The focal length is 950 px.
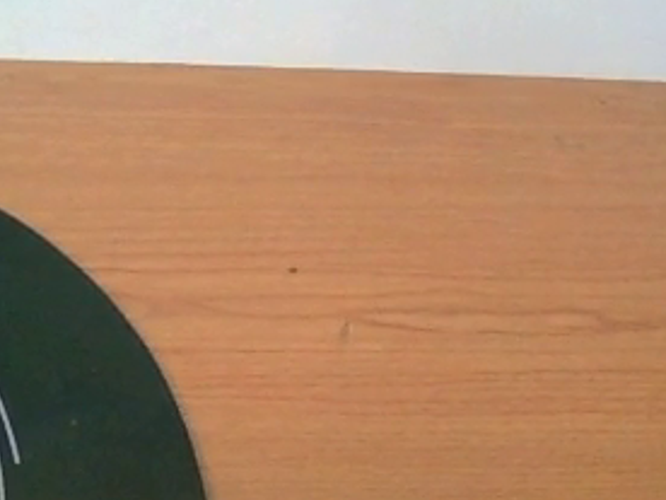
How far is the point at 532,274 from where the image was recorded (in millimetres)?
341

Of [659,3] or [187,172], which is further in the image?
[659,3]

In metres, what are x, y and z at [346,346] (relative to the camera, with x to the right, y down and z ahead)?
(0.004, 0.031, 0.300)

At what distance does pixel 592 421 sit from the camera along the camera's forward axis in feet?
0.912

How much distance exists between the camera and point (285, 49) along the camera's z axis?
1.536 ft

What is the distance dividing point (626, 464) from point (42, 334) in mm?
180

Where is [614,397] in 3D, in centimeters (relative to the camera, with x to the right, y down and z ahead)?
(8.7, 4.6, 28.7)

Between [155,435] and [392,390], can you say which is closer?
[155,435]

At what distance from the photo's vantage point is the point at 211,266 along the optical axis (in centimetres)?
33.1

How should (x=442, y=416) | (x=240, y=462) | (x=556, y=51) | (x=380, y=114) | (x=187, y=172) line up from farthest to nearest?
(x=556, y=51)
(x=380, y=114)
(x=187, y=172)
(x=442, y=416)
(x=240, y=462)

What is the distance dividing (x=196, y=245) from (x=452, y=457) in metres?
0.130

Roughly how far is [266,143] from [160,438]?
0.179m

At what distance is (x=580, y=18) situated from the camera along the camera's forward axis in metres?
0.468

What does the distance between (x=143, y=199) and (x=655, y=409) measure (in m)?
0.200

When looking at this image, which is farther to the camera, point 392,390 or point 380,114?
point 380,114

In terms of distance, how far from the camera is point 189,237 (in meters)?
0.345

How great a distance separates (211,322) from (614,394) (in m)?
0.129

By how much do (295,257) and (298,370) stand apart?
0.061m

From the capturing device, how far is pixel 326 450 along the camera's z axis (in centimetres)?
26.0

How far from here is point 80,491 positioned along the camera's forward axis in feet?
0.792

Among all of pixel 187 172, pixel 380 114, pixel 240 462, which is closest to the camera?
pixel 240 462

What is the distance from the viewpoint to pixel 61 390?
0.895 feet

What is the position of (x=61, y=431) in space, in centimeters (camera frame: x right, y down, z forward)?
(-7.5, 5.0, 25.9)
